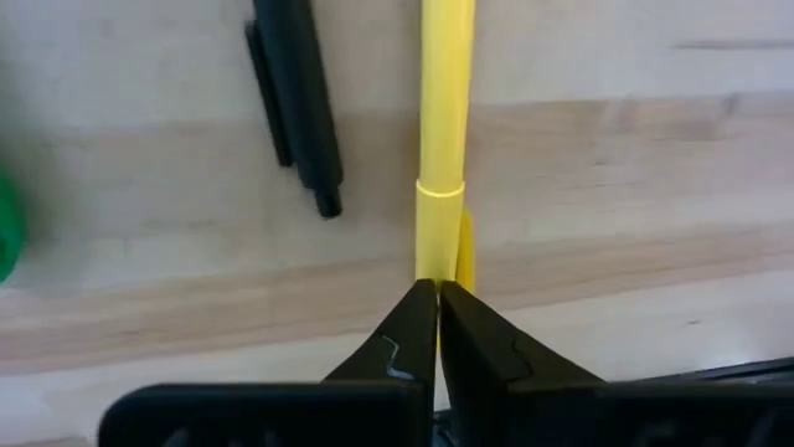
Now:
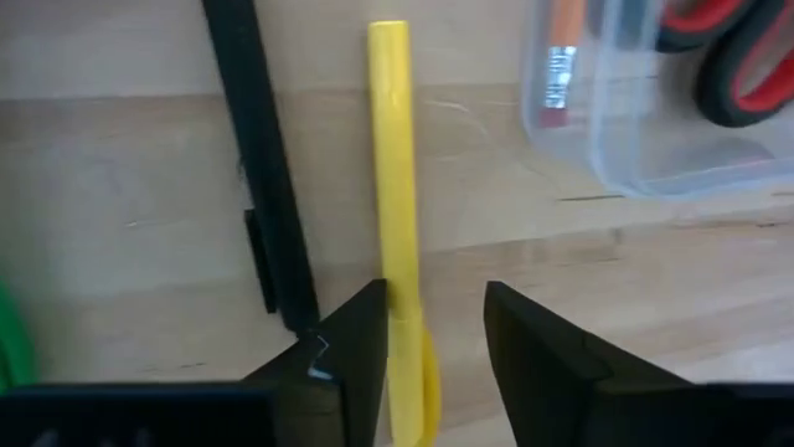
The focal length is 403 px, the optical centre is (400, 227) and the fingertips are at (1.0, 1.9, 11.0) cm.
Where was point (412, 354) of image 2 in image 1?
[447, 232]
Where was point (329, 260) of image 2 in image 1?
[361, 105]
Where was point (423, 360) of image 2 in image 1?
[459, 244]
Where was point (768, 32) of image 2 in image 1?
out of view
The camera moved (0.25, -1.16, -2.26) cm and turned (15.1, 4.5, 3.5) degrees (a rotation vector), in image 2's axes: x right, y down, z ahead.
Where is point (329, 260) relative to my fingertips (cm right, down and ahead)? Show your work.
Match in image 1: (361, 105)
Lens distortion: small
With the camera's turn undone = (361, 105) rotated by (-15.1, -4.5, -3.5) degrees = (327, 217)
Parallax in y = 217 − 260 = -43 px
Pixels from centre = 217 − 227 = -10 px
Depth = (focal length × move down − pixels from centre × move ahead) ÷ parallax = (403 × (-1.16) − (-10) × (-2.26)) ÷ (-43) = (-467.48 − 22.6) ÷ (-43) = -490.08 ÷ (-43) = 11.4 cm
Right of the camera = (x − centre x) × depth ÷ focal length = (329 − 400) × 11.4 ÷ 403 = -2.0 cm
Down from the camera = (y − centre y) × depth ÷ focal length = (260 − 227) × 11.4 ÷ 403 = 0.9 cm
Offset = (right, down, depth) − fingertips = (-2.0, 0.9, 11.4) − (1.0, 1.9, 11.0) = (-3.0, -1.0, 0.4) cm
If I closed now, would that point be between the fingertips? maybe
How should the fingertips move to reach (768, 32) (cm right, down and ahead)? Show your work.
Match in image 1: out of view, so can't triangulate
Depth ≈ 10.4 cm
Right of the camera = (x − centre x) × depth ÷ focal length = (768 − 400) × 10.4 ÷ 403 = 9.5 cm
Down from the camera = (y − centre y) × depth ÷ focal length = (32 − 227) × 10.4 ÷ 403 = -5.0 cm
Offset = (right, down, depth) − fingertips = (9.5, -5.0, 10.4) − (1.0, 1.9, 11.0) = (8.5, -6.9, -0.6) cm
If I closed now, would that point be between the fingertips? no
